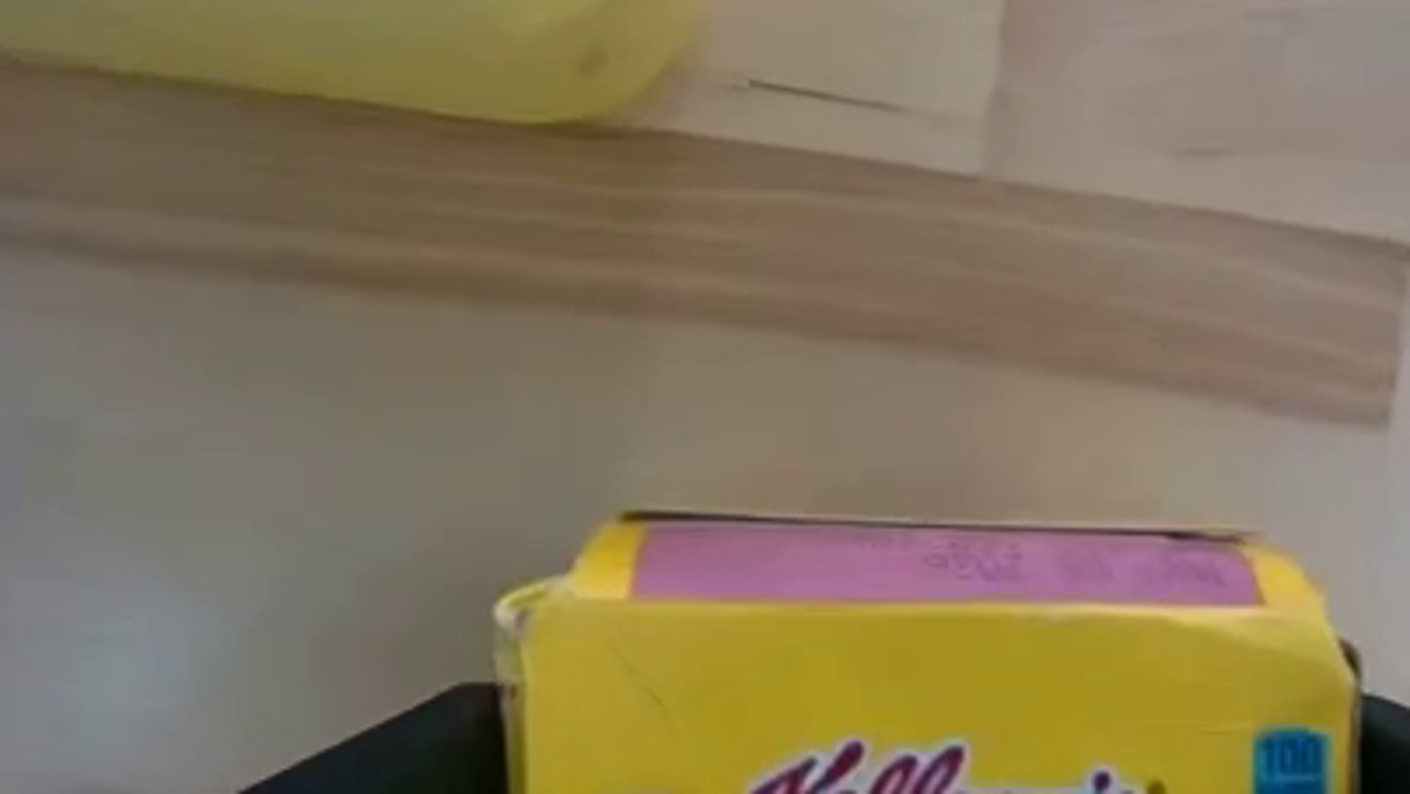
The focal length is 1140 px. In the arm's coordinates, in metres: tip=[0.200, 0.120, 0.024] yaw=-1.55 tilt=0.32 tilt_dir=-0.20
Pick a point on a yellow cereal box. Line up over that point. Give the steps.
Yellow cereal box: pixel (932, 771)
Where the gripper would land: (919, 736)
Offset right in the image: about -0.002 m
Offset up in the image: about 0.001 m
Image right, in the arm's axes = (cos(yaw), sin(yaw)) = (cos(-1.55), sin(-1.55)) = (0.021, -1.000)
Image up, in the arm's axes = (-sin(yaw), cos(yaw)) = (1.000, 0.021)
Move = offset right * image right + offset up * image up = -0.002 * (0.021, -1.000) + 0.001 * (1.000, 0.021) = (0.001, 0.002) m
Target = tip + move = (0.200, 0.120) + (0.001, 0.002) = (0.201, 0.122) m
Distance to move = sqrt(0.001^2 + 0.002^2) = 0.002 m
Lined up before moving (within 0.02 m)? 0.002 < 0.02, so yes
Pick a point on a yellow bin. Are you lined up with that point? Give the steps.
Yellow bin: pixel (498, 8)
Where the gripper would land: (919, 736)
Offset right in the image: about -0.044 m
Offset up in the image: about 0.081 m
Image right, in the arm's axes = (cos(yaw), sin(yaw)) = (cos(-1.55), sin(-1.55)) = (0.021, -1.000)
Image up, in the arm's axes = (-sin(yaw), cos(yaw)) = (1.000, 0.021)
Move = offset right * image right + offset up * image up = -0.044 * (0.021, -1.000) + 0.081 * (1.000, 0.021) = (0.080, 0.046) m
Target = tip + move = (0.200, 0.120) + (0.080, 0.046) = (0.280, 0.166) m
Distance to move = sqrt(0.080^2 + 0.046^2) = 0.092 m
Lined up (within 0.02 m)? 0.092 >= 0.02, so no
